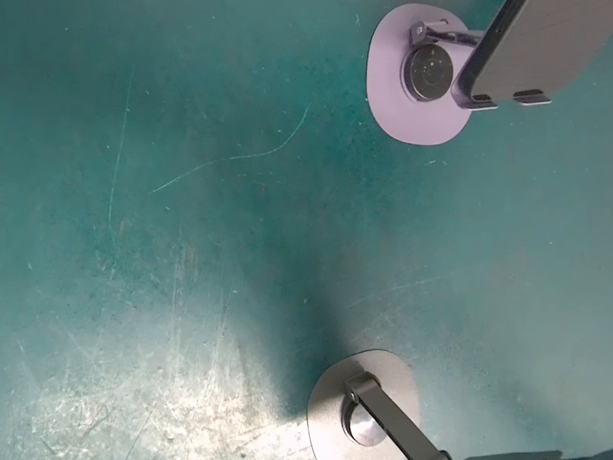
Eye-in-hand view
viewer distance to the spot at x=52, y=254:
0.21 meters.
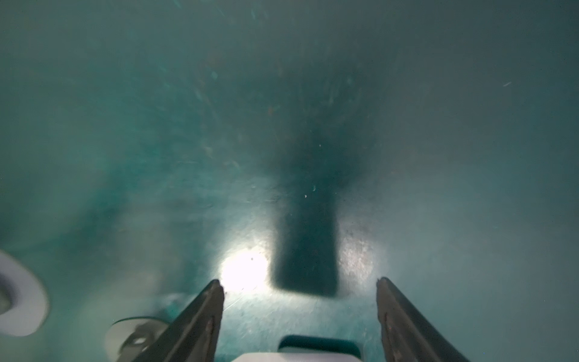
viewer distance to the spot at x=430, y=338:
0.06 meters.
